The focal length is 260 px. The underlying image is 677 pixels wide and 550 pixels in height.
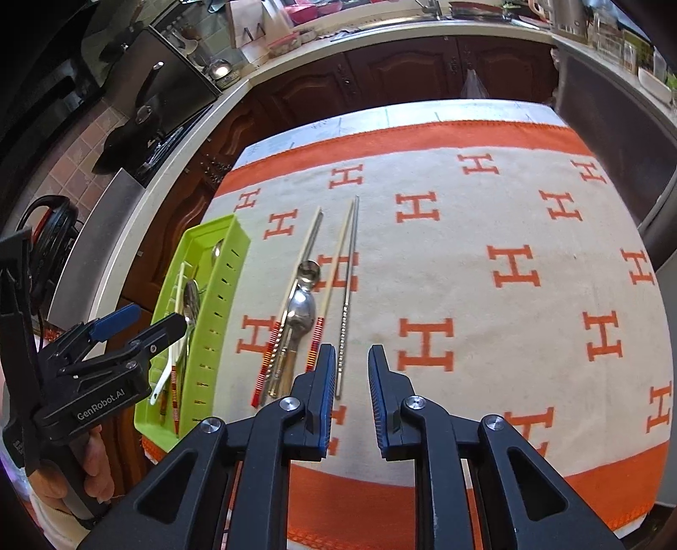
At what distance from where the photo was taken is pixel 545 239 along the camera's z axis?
204 mm

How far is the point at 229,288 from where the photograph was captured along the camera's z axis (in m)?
0.29

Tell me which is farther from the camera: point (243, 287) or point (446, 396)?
point (243, 287)

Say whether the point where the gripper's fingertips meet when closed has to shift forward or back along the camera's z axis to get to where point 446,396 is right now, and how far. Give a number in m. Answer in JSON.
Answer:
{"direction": "forward", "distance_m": 0.054}

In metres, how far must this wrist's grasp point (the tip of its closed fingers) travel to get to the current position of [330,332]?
0.11

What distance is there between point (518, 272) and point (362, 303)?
0.496ft

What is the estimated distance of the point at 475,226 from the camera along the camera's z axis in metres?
0.24

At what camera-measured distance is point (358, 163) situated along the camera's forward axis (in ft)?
1.10

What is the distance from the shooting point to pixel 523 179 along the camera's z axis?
0.24m

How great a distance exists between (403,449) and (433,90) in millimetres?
985

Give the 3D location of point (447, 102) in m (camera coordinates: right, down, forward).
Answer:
(0.181, -0.349, 0.363)

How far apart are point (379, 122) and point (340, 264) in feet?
0.96

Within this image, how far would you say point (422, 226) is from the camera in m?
0.26

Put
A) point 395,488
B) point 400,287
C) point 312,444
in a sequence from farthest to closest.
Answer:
point 400,287
point 395,488
point 312,444

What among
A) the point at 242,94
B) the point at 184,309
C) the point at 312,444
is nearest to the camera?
the point at 312,444

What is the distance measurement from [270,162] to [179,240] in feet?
0.94

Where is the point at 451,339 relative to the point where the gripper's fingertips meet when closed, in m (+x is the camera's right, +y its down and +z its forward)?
(0.083, 0.004, 0.072)

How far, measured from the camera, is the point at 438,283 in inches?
8.89

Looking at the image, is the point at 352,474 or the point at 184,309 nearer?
the point at 352,474

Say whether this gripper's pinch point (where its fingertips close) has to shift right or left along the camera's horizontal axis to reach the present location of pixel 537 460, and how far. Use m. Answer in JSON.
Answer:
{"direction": "right", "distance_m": 0.053}

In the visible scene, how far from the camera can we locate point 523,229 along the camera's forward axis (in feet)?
0.71

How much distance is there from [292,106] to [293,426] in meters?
1.03

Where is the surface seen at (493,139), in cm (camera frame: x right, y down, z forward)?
(20.5, -21.5, 28.2)

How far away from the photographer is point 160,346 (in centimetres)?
13.6

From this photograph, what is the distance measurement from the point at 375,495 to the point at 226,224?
355 mm

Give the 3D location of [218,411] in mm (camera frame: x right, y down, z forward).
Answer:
(-146, 134, 241)

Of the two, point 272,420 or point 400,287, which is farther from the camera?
point 400,287
